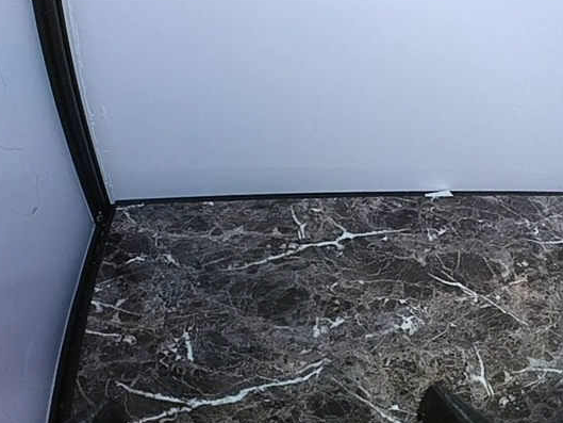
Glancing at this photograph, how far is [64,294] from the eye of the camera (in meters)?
0.432

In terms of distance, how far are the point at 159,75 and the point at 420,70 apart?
377 millimetres

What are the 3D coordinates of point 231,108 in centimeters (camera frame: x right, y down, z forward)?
(-7.1, -14.8, 50.5)

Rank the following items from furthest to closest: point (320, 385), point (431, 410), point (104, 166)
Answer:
point (104, 166)
point (320, 385)
point (431, 410)

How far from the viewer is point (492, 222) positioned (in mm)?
576

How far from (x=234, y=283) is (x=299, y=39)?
13.01 inches

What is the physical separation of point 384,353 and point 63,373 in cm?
38.2

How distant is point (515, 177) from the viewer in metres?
0.653

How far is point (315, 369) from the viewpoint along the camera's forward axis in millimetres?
374

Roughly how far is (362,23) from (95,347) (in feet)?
1.736

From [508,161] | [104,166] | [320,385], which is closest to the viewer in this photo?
[320,385]

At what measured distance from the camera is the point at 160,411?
322mm

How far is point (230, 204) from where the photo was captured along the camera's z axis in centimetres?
56.8

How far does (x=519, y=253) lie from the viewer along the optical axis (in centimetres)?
52.3

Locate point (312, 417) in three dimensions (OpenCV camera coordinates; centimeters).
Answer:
(3.3, 20.9, 33.2)

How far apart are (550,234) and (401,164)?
0.330 m

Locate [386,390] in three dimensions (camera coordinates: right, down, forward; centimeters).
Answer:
(11.7, 19.4, 35.6)

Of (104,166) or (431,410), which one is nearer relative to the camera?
(431,410)

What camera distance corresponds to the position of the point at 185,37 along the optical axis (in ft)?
1.407

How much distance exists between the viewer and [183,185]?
0.582m

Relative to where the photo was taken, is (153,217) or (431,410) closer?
(431,410)

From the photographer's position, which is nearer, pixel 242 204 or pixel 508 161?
pixel 242 204

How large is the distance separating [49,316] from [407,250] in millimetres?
501
